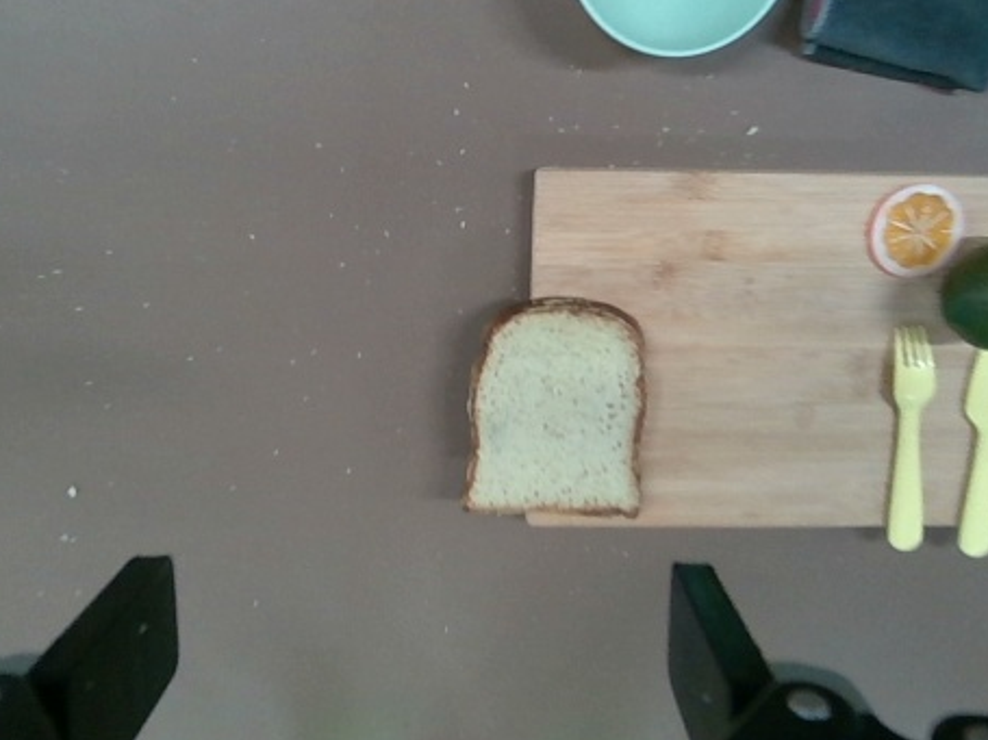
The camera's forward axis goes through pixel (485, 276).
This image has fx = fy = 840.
In cm, what are the coordinates of the bread in a camera-aligned frame (x forward, y right, z up) whose origin is the gripper's fingertip point? [35.2, 5.6, 0.3]
